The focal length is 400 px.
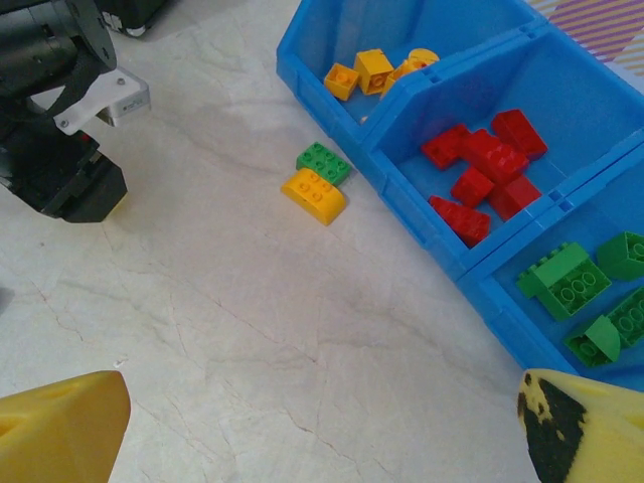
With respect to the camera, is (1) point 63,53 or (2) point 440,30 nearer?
(1) point 63,53

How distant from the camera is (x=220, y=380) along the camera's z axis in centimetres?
32.3

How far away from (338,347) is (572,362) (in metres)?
0.214

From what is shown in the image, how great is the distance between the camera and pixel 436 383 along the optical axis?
1.118 ft

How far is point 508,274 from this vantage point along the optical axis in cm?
39.3

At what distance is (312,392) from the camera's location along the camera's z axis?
32.7 cm

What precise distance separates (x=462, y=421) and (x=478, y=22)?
1.391ft

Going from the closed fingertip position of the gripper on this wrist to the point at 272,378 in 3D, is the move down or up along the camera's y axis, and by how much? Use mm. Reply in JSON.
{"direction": "down", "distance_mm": 78}

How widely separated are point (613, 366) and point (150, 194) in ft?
1.493

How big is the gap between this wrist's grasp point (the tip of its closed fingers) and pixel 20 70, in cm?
23.4

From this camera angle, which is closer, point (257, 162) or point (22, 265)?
point (22, 265)

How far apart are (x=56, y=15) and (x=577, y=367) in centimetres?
46.0

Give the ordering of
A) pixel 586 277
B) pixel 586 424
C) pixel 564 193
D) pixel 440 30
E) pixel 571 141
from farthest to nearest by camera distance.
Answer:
1. pixel 440 30
2. pixel 571 141
3. pixel 586 277
4. pixel 564 193
5. pixel 586 424

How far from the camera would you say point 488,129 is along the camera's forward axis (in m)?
0.474

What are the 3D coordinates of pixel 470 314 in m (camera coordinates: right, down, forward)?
(0.145, 0.068, 0.372)

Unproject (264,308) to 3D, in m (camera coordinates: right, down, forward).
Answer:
(-0.048, 0.059, 0.354)

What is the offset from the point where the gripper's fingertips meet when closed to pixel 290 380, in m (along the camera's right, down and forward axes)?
(-0.024, 0.080, 0.236)

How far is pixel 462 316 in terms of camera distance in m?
0.371

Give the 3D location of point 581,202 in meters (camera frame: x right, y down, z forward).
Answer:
(0.203, -0.031, 0.301)

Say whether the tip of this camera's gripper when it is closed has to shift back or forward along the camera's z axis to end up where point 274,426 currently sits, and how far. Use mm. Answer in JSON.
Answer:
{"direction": "forward", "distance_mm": 220}

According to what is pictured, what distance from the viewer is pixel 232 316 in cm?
34.8

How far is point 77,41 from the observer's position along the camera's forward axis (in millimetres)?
209

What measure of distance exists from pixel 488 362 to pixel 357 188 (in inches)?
8.31

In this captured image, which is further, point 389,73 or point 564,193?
point 389,73

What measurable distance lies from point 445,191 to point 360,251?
122 millimetres

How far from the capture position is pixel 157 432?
0.989 ft

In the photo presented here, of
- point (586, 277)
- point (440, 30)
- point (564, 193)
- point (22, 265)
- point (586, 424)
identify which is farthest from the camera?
point (440, 30)
